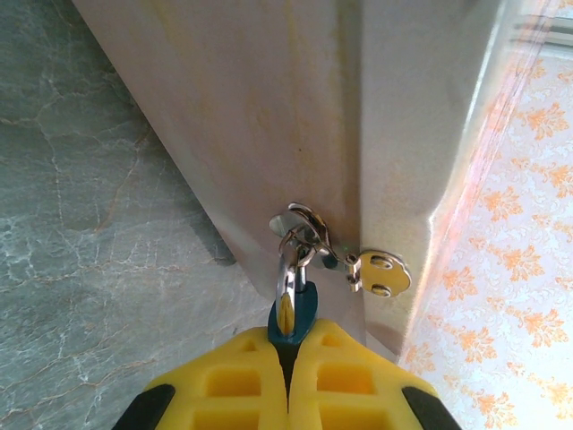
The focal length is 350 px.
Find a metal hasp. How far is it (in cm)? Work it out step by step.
Position in the image: (379, 272)
Edges: (270, 223), (397, 294)
Apparent span = √((397 − 270)² + (294 − 223)²) = 145 px
Real span ≈ 3.6 cm
Distance = focal length × real span / apparent span = 350 × 3.6 / 145 = 8.7 cm
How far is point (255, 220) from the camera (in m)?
0.107
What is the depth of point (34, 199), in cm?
10.4
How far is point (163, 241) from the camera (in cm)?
15.2
